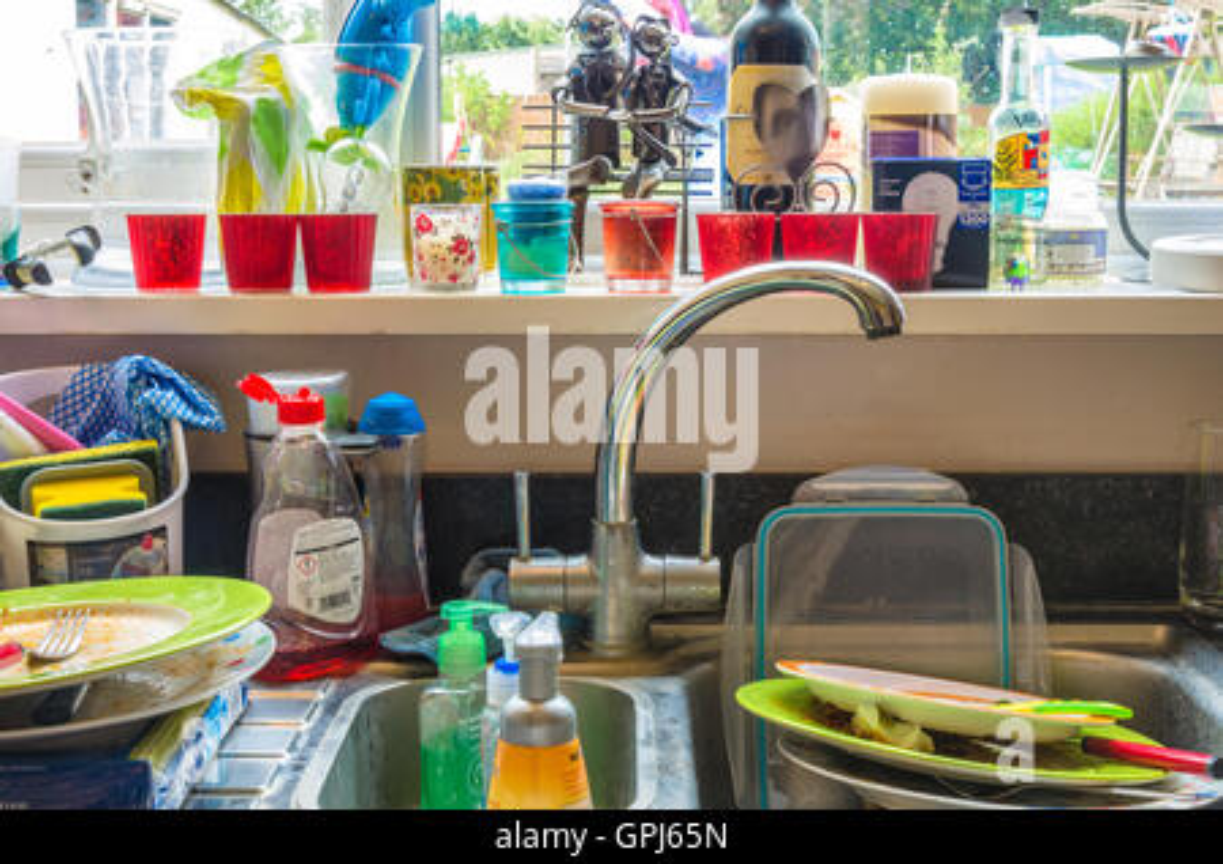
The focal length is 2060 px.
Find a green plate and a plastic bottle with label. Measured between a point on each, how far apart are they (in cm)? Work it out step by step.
Green plate: at (963, 767), depth ≈ 119.0 cm
Plastic bottle with label: at (311, 547), depth ≈ 129.3 cm
Offset in the image plane ≈ 40.9 cm
Depth offset = 129.3 - 119.0 = 10.3 cm
Straight-line distance = sqrt(offset in the image plane^2 + depth offset^2) = sqrt(40.9^2 + 10.3^2) = 42.2 cm
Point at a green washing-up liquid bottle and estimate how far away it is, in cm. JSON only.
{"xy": [455, 713], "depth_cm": 120.7}
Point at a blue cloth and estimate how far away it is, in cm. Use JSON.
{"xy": [134, 403], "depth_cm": 133.8}
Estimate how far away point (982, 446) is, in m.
1.464
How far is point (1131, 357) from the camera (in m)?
1.458
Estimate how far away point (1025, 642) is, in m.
1.346
